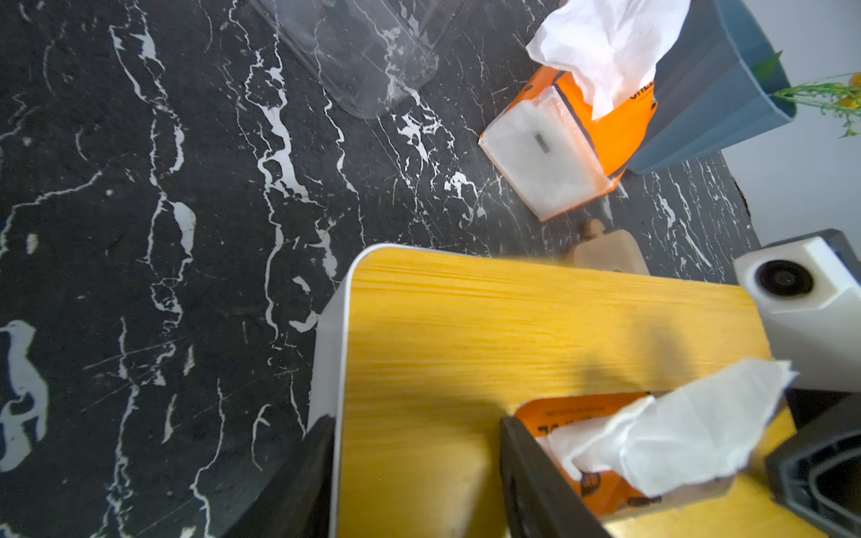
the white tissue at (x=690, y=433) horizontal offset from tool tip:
3.2 in right
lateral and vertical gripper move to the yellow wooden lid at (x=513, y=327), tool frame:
1.2 in right, 0.9 in up
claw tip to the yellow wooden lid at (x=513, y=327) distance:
1.7 in
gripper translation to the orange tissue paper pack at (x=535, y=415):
1.4 in right, 0.1 in up, 0.1 in forward
